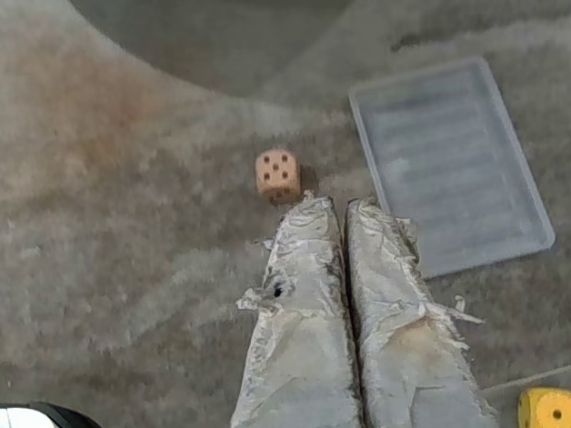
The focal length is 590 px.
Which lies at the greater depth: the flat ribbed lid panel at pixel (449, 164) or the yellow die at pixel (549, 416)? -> the flat ribbed lid panel
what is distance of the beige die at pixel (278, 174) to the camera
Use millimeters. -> 700 mm
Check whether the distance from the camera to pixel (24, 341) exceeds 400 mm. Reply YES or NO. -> YES
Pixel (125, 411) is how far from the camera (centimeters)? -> 66.1 cm
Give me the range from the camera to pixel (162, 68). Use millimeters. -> 831 mm
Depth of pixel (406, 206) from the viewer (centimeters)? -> 71.5 cm
